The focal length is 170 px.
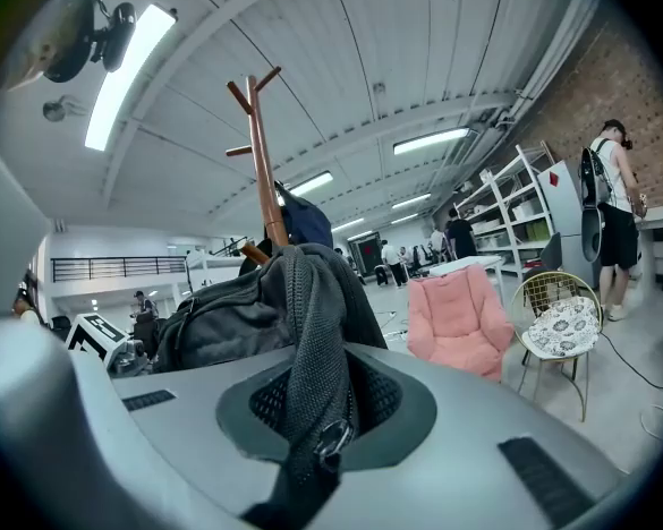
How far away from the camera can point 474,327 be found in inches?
38.96

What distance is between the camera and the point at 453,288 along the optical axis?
3.986 ft

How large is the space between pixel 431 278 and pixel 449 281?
162 mm

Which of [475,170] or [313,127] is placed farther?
[475,170]

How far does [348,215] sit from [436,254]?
3346 mm

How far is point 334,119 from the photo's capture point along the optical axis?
5.754 feet

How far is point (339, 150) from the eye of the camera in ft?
7.03

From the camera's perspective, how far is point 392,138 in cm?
232.4

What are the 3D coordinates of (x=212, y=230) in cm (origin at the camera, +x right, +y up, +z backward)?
(-275.7, 79.1, -347.4)

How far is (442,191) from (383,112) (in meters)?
3.70

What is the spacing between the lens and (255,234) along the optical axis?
14.524 feet

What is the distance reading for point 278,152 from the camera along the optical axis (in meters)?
2.09

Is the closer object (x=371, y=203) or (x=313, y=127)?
(x=313, y=127)

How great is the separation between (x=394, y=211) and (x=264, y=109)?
442.2 cm

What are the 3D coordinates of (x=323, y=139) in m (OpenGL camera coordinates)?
(-0.116, 1.760, -2.083)

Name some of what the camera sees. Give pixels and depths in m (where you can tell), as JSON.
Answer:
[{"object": "pole", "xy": [264, 161], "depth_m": 0.298}, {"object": "mesh strap", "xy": [309, 347]}]

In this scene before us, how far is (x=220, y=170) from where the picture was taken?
2.00 meters

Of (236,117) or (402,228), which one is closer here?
(236,117)
